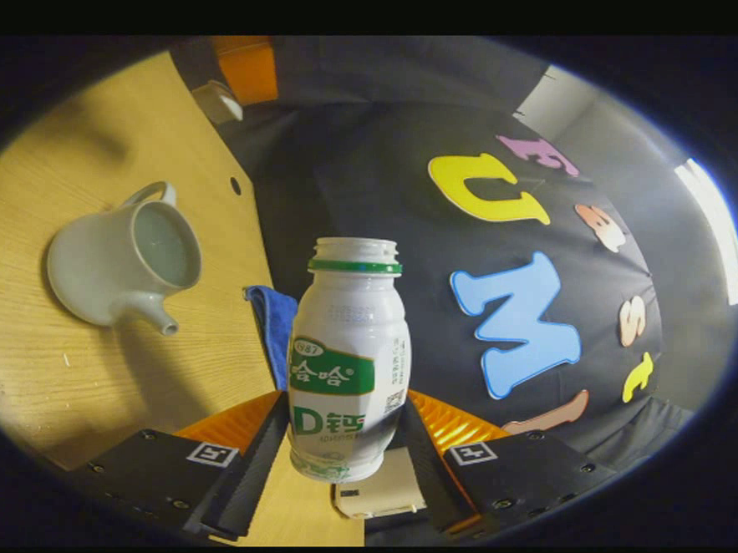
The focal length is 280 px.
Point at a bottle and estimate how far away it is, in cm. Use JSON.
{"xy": [348, 351], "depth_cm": 10.7}
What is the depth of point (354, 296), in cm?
10.9
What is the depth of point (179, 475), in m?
0.06
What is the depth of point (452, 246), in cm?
56.1
